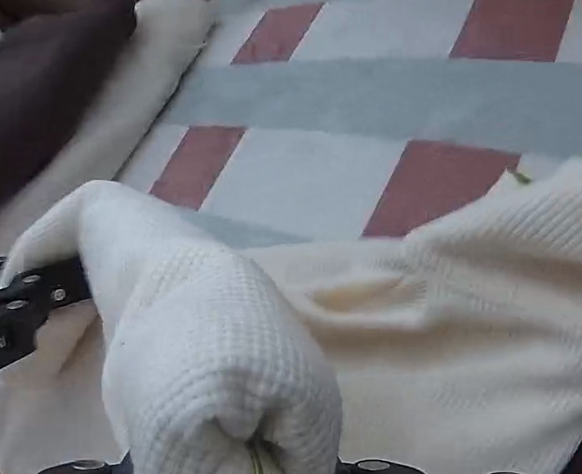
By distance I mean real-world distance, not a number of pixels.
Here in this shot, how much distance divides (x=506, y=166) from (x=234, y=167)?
7.56 inches

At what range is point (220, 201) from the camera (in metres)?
0.40

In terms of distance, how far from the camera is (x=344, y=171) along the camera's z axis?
0.35m

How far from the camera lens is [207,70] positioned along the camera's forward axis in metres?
0.51

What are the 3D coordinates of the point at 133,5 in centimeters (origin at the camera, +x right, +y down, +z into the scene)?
(-13.1, -20.3, 48.8)

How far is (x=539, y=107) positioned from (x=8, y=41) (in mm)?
495

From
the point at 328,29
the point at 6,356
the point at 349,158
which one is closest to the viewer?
the point at 6,356

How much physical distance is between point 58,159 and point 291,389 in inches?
16.92

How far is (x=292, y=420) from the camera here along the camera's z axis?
0.313 ft

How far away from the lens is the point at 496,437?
177mm

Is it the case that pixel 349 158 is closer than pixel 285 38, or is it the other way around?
pixel 349 158

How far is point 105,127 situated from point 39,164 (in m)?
0.06

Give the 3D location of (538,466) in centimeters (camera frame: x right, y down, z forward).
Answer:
(8.1, 7.1, 17.4)

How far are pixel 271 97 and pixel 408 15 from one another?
11.5 centimetres

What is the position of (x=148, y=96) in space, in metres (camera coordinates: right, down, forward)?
(-0.120, -0.123, 0.505)

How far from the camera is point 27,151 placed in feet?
1.48

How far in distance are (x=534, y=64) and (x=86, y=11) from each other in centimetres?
35.8

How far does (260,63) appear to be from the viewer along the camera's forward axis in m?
0.47

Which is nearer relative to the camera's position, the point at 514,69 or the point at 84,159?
the point at 514,69

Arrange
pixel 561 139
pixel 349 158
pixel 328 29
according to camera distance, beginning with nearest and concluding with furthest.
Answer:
pixel 561 139 → pixel 349 158 → pixel 328 29

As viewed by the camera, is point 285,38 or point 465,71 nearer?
point 465,71

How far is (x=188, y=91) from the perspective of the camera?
513 millimetres

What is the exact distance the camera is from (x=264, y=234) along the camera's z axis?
362mm
